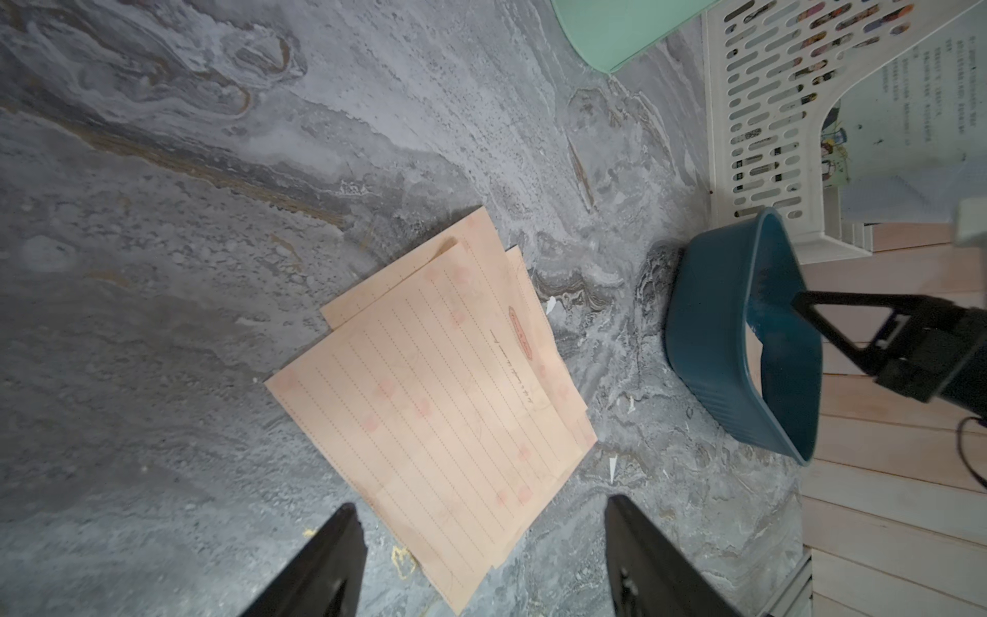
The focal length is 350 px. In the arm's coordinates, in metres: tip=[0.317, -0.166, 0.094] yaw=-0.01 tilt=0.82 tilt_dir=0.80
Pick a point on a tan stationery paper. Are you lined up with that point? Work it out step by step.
Tan stationery paper: pixel (416, 397)
Going straight down, the gripper lands at: (383, 446)
Offset right in the picture ≈ 0.016 m
Offset up in the picture ≈ 0.020 m
Picture right, in the arm's axes = (cos(yaw), sin(yaw)) = (cos(-0.01), sin(-0.01)) = (1.000, -0.010)
Picture up, in the arm's axes = (-sin(yaw), cos(yaw)) = (0.010, 1.000)
Move = offset right × picture right + offset up × picture up = 0.016 × (1.000, -0.010) + 0.020 × (0.010, 1.000) = (0.016, 0.020) m
Target = tip + move = (0.317, -0.166) + (0.016, 0.020) = (0.333, -0.146) m
Length of the move = √(0.016² + 0.020²) = 0.026 m
Lined up (within 0.02 m)? 0.026 ≥ 0.02, so no
